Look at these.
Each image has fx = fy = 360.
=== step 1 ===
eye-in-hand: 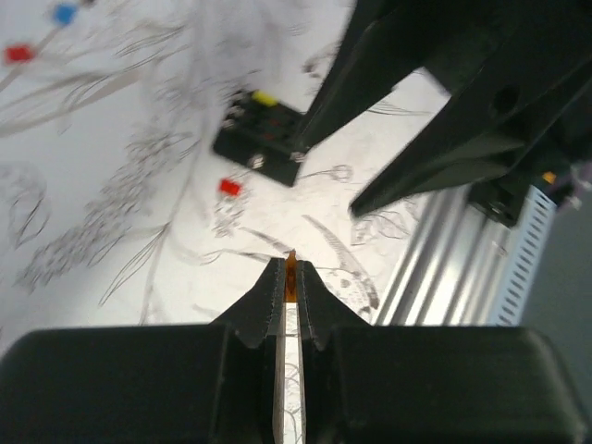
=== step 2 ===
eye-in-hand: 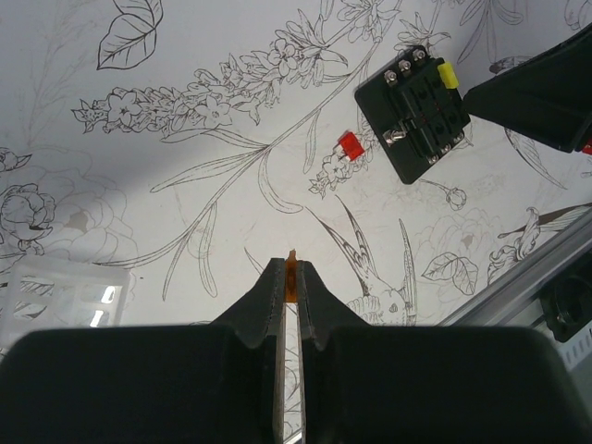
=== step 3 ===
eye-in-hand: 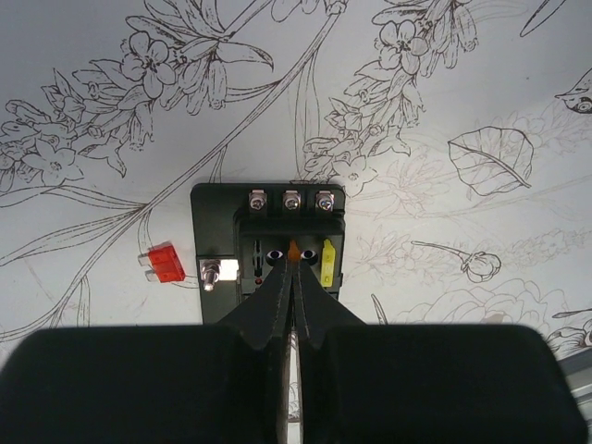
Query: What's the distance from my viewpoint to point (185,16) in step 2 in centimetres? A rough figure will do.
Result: about 22 cm
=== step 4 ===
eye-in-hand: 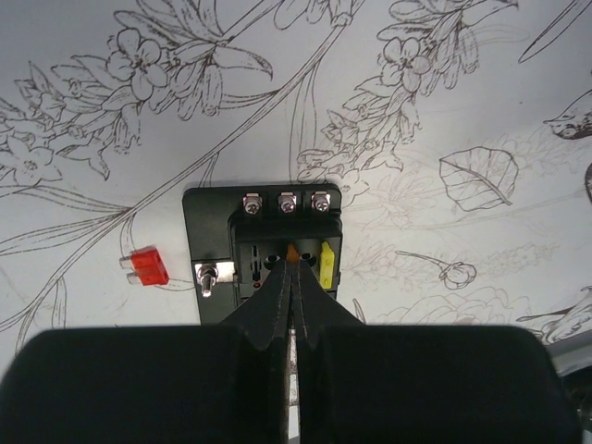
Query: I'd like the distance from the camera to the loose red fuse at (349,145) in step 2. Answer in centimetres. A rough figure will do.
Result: about 27 cm
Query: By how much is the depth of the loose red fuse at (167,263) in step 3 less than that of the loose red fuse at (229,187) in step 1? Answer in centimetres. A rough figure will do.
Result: 15 cm
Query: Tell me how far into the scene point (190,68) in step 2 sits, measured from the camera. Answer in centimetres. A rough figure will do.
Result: about 23 cm
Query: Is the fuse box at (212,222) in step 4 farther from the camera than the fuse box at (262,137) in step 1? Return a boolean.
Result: false
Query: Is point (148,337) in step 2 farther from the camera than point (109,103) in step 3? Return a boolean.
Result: false
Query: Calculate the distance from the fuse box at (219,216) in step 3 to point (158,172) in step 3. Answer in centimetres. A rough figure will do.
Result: about 3 cm
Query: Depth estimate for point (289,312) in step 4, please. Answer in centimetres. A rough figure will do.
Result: about 9 cm
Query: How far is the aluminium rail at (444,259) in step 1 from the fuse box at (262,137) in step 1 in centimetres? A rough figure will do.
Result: about 23 cm
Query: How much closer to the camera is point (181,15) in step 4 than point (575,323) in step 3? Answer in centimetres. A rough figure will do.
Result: 10 cm
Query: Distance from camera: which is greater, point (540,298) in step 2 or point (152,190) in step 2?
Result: point (540,298) in step 2
